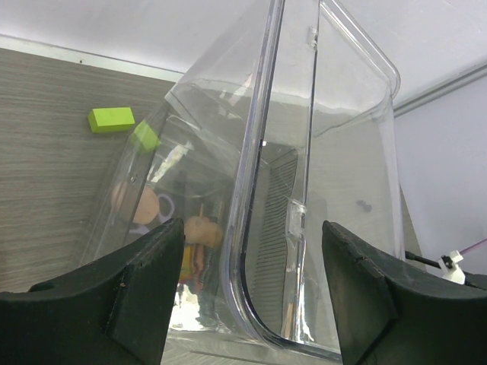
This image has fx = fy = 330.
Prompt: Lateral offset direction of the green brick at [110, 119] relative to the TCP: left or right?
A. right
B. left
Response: B. left

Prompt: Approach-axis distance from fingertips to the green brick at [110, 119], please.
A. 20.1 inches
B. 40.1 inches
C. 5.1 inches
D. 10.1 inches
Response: D. 10.1 inches

